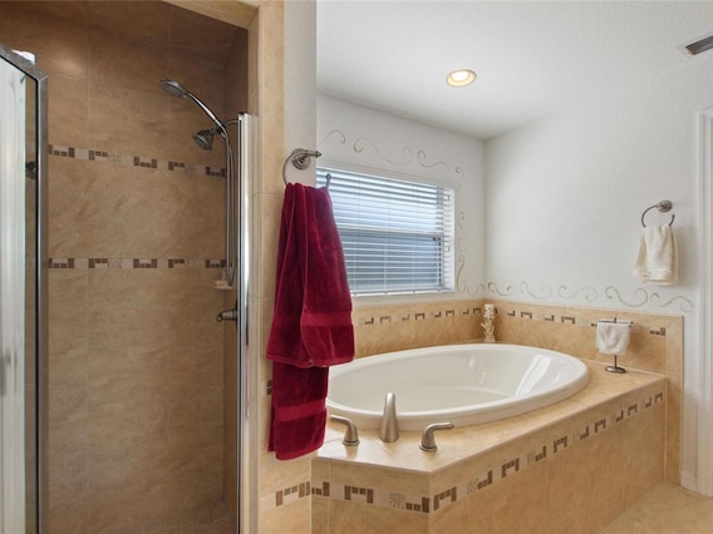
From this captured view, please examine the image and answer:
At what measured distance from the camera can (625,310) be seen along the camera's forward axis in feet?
7.66

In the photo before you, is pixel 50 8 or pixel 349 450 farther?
pixel 50 8

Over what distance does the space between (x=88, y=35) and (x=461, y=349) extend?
281 centimetres

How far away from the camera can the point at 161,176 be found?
6.10 ft

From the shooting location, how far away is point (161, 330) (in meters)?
1.87

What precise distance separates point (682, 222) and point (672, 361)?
2.69 ft

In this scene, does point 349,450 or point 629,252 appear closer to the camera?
point 349,450

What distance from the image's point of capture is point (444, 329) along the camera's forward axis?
2928mm

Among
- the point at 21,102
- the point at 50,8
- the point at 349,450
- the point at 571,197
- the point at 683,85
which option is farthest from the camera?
the point at 571,197

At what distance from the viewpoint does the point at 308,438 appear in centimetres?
117

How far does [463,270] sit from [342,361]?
2.22 m

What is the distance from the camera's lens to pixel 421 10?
165 centimetres

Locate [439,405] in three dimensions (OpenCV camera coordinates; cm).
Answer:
(57, 95, 248)

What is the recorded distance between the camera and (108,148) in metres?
1.75

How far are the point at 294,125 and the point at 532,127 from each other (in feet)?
7.83

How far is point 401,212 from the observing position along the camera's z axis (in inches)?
109

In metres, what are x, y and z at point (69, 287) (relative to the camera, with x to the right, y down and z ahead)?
(-1.30, 0.09, 1.69)

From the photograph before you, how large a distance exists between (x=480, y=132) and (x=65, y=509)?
3524 millimetres

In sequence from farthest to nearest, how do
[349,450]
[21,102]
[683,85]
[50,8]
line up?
[683,85], [50,8], [349,450], [21,102]

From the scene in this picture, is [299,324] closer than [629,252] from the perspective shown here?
Yes

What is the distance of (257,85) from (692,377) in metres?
2.69

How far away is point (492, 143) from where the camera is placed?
3172 millimetres

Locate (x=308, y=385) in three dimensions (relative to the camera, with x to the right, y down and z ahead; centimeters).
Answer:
(-15, 38, 116)
